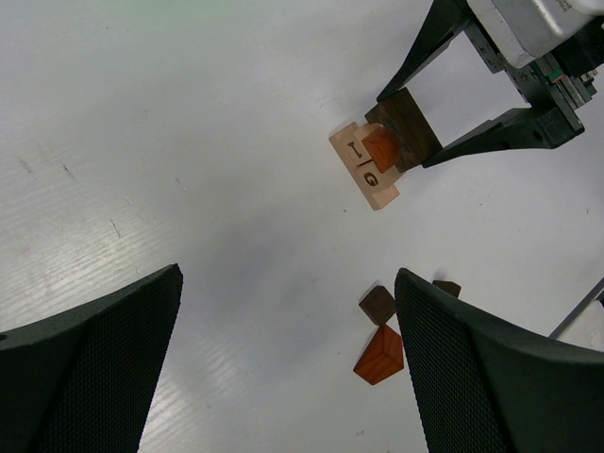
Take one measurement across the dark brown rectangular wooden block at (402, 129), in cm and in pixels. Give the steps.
Physical size ≈ 5.7 cm
Edges: (384, 100), (422, 161)
Size in the image = √((422 - 384)² + (161 - 100)²) = 72 px
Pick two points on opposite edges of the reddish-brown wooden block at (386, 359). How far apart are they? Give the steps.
Physical size ≈ 3.8 cm
Edges: (367, 348), (401, 369)
Size in the image = √((401 - 367)² + (369 - 348)²) = 40 px
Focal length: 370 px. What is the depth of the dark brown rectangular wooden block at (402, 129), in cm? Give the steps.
Depth = focal length · physical size / size in the image = 370 · 5.7 / 72 = 29.3 cm
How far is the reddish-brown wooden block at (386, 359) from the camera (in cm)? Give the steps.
Depth = focal length · physical size / size in the image = 370 · 3.8 / 40 = 35.1 cm
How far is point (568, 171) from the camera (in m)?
0.501
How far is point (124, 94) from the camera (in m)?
0.314
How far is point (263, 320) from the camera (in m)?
0.341
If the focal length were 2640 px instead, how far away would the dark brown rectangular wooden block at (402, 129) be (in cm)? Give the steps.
Depth = focal length · physical size / size in the image = 2640 · 5.7 / 72 = 209.0 cm
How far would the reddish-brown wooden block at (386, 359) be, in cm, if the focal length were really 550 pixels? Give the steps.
Depth = focal length · physical size / size in the image = 550 · 3.8 / 40 = 52.2 cm
